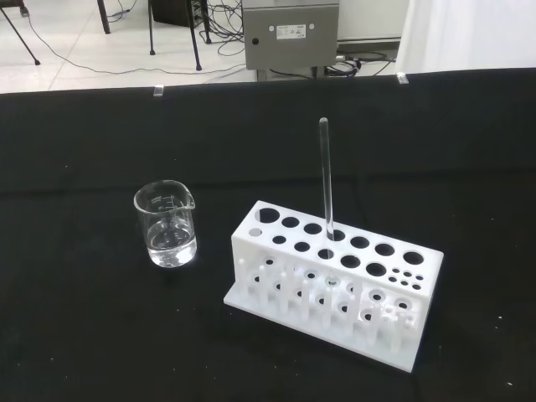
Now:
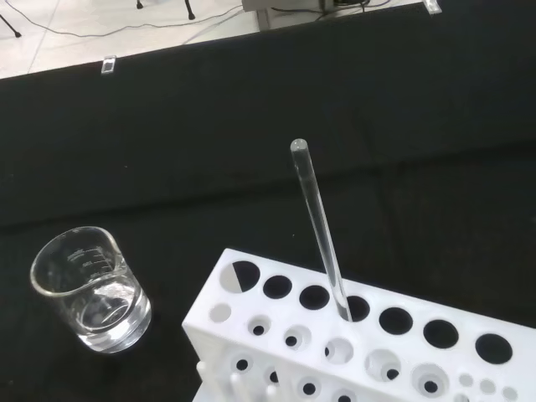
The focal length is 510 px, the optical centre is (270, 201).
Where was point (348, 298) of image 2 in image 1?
[333, 230]
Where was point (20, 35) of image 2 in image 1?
[39, 63]
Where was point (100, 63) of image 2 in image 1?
[152, 88]
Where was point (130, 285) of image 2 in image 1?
[188, 223]
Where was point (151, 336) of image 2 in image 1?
[197, 261]
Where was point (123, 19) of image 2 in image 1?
[136, 62]
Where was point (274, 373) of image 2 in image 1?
[279, 284]
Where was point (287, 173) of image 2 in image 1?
[292, 174]
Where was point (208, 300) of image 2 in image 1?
[248, 225]
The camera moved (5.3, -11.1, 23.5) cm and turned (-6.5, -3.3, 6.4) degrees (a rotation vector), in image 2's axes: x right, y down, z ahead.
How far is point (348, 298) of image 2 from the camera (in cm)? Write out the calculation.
Match in image 1: (333, 230)
Lens distortion: small
With the camera's turn undone = (333, 230) rotated by (6.5, 3.3, -6.4) degrees = (363, 163)
Parallax in y = 163 - 298 = -135 px
Pixels from centre = 163 - 201 = -38 px
Depth = (focal length * move down - pixels from centre * move ahead) / parallax = (510 * (-11.1) - (-38) * 23.5) / (-135) = (-5661 - (-893)) / (-135) = -4768 / (-135) = 35.3 cm
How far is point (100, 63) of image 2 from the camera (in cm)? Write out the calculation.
Match in image 1: (152, 88)
Lens distortion: small
With the camera's turn undone = (152, 88) rotated by (6.5, 3.3, -6.4) degrees = (164, 40)
Parallax in x = 164 - 100 = 64 px
Pixels from centre = 164 - 270 = -106 px
Depth = (focal length * move right - pixels from centre * move ahead) / parallax = (510 * 5.3 - (-106) * 23.5) / 64 = (2703 - (-2491)) / 64 = 5194 / 64 = 81.2 cm
